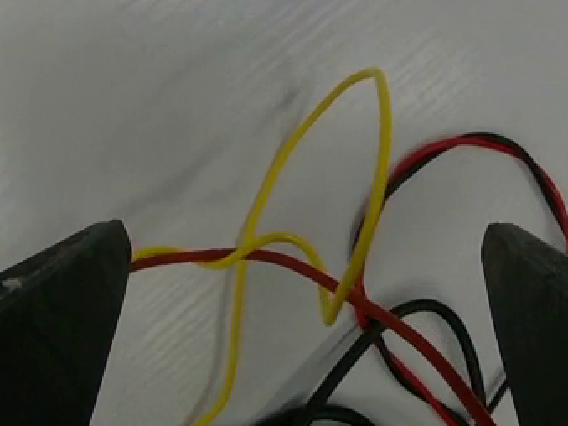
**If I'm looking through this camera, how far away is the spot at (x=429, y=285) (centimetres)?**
25 cm

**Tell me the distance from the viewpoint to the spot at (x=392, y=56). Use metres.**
0.22 m

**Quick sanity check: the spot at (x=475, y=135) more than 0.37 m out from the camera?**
no

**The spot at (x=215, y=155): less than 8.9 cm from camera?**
no

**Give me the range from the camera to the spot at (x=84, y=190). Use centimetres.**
21 cm

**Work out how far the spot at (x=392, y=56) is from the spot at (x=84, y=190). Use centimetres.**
11 cm

